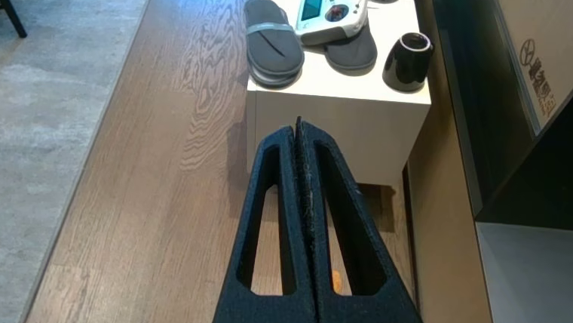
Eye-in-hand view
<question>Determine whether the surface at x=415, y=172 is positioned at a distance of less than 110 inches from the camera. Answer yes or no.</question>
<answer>Yes</answer>
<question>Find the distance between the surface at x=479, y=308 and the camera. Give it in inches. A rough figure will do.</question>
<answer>32 inches</answer>
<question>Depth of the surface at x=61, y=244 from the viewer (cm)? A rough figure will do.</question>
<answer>119 centimetres</answer>
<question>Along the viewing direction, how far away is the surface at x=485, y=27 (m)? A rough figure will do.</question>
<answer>0.94 metres</answer>
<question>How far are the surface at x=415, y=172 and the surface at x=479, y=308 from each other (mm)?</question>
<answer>507 millimetres</answer>
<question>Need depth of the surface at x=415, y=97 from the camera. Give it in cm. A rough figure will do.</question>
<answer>102 centimetres</answer>
